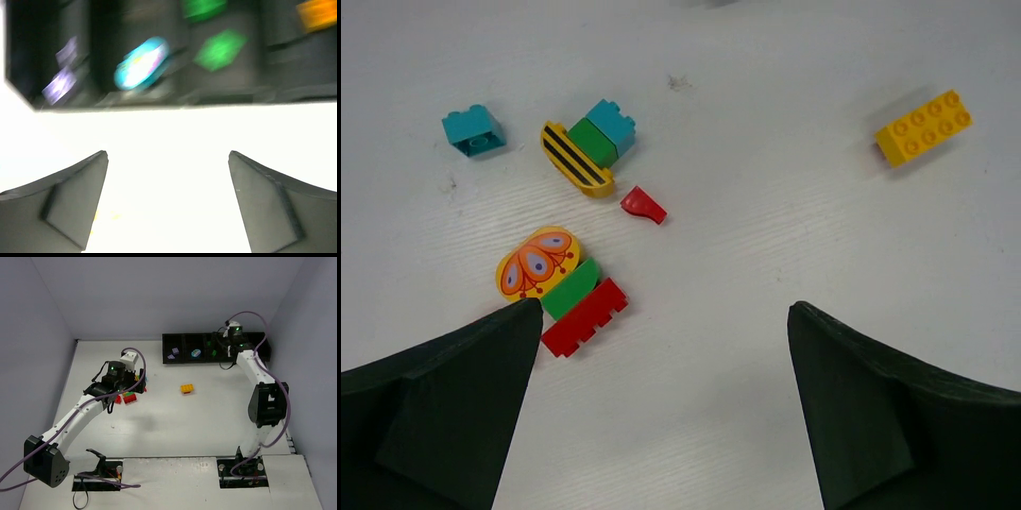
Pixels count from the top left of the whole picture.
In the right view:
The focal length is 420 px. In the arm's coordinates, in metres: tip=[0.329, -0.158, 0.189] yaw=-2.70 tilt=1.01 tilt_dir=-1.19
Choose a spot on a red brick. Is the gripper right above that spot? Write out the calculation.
Red brick: pixel (585, 317)
Where the gripper would land: (648, 311)
Error right in the image ≈ -0.044 m
Error up in the image ≈ -0.005 m
Image right, in the arm's axes = (cos(yaw), sin(yaw)) = (cos(-2.70), sin(-2.70)) = (-0.904, -0.427)
Image up, in the arm's axes = (-sin(yaw), cos(yaw)) = (0.427, -0.904)
Move = error right × image right + error up × image up = -0.044 × (-0.904, -0.427) + (-0.005) × (0.427, -0.904) = (0.038, 0.023) m
Goal = tip + move = (0.329, -0.158) + (0.038, 0.023) = (0.367, -0.135) m
Distance to move = √(0.038² + 0.023²) = 0.044 m
Lined up (within 0.02 m)? 0.044 ≥ 0.02, so no
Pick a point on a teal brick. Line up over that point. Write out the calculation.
Teal brick: pixel (474, 131)
Where the gripper would land: (648, 311)
Error right in the image ≈ -0.126 m
Error up in the image ≈ 0.125 m
Image right, in the arm's axes = (cos(yaw), sin(yaw)) = (cos(-2.70), sin(-2.70)) = (-0.904, -0.427)
Image up, in the arm's axes = (-sin(yaw), cos(yaw)) = (0.427, -0.904)
Move = error right × image right + error up × image up = -0.126 × (-0.904, -0.427) + 0.125 × (0.427, -0.904) = (0.167, -0.059) m
Goal = tip + move = (0.329, -0.158) + (0.167, -0.059) = (0.496, -0.217) m
Distance to move = √(0.167² + (-0.059)²) = 0.177 m
Lined up before the move (within 0.02 m)? 0.177 ≥ 0.02, so no
